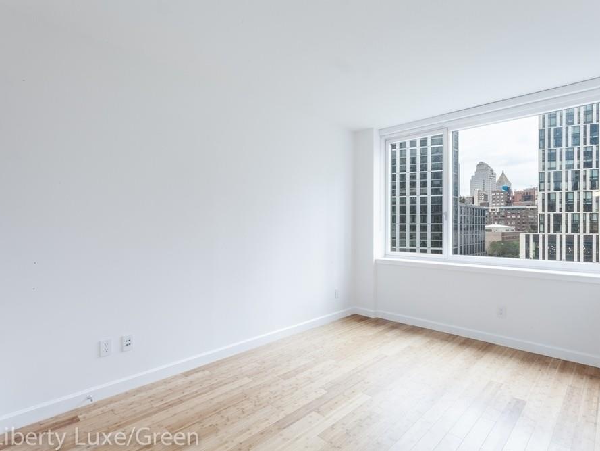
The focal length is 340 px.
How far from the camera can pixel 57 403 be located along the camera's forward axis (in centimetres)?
216

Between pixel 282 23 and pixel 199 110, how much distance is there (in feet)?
3.59

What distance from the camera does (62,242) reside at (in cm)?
219

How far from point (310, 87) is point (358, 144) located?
1.53m

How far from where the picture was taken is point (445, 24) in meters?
2.07

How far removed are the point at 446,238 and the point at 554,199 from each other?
3.54ft

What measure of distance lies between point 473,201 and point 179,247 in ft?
10.1

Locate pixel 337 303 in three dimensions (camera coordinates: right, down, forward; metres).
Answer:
(0.47, 0.98, 4.24)

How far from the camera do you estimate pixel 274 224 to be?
3471mm

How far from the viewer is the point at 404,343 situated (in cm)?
336

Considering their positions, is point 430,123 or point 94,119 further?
point 430,123

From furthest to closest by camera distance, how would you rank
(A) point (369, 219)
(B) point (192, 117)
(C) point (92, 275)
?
(A) point (369, 219) > (B) point (192, 117) > (C) point (92, 275)

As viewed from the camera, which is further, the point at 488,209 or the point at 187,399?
the point at 488,209

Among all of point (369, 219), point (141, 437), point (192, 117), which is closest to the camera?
point (141, 437)

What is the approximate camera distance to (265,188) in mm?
3373

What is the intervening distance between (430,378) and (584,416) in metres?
0.93

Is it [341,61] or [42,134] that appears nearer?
[42,134]

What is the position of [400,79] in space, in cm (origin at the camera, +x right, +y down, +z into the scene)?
(85, -124, 286)

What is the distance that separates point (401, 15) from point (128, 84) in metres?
1.91

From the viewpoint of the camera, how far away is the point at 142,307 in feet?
8.37

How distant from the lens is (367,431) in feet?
6.50

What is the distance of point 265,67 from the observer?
2696 millimetres

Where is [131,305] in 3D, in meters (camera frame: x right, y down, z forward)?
(-1.23, 0.58, 2.50)
